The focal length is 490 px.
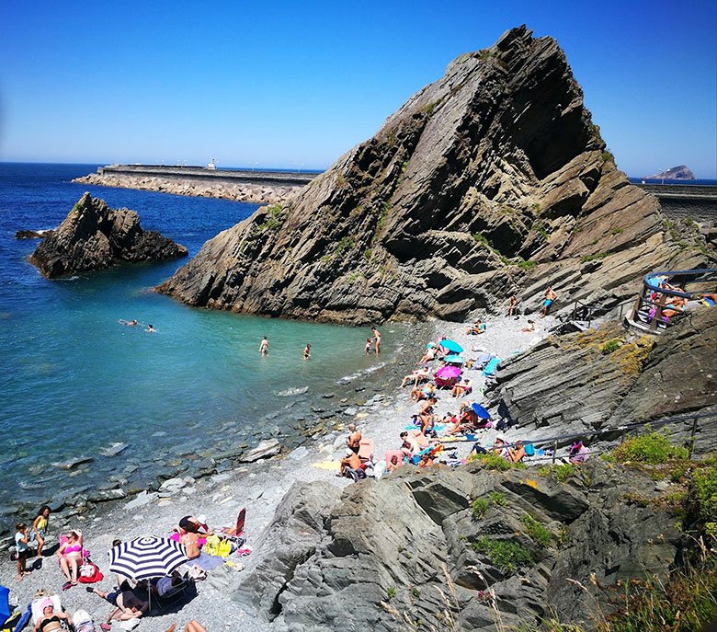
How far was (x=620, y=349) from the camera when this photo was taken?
15.7 m

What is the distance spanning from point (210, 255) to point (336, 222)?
11659mm

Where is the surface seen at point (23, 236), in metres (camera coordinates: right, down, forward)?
(-44.04, -10.39, 65.00)

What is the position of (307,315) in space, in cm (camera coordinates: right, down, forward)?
(-383, -7, 3716)

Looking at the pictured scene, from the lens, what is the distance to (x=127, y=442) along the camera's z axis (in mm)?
19781

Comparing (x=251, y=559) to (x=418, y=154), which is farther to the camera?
(x=418, y=154)

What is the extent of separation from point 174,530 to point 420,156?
102 feet

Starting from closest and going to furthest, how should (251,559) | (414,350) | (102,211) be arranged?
(251,559) < (414,350) < (102,211)

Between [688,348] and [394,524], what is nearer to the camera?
[394,524]

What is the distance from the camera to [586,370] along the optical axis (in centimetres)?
1625

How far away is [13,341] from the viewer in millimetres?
29875

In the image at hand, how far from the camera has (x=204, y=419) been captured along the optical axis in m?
21.9

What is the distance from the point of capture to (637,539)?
710cm

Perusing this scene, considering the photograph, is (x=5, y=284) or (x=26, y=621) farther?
(x=5, y=284)

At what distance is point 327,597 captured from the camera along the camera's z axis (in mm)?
9867

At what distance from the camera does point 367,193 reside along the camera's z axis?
3828 cm

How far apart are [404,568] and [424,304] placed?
2816 cm

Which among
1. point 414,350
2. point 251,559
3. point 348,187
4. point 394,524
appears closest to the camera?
point 394,524

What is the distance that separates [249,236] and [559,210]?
2386 cm

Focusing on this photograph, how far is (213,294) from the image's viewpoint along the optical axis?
3966cm

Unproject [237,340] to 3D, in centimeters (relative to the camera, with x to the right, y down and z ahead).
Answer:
(-788, 162, 3225)

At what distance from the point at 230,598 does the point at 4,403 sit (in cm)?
1664

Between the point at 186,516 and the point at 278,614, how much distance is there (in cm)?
555
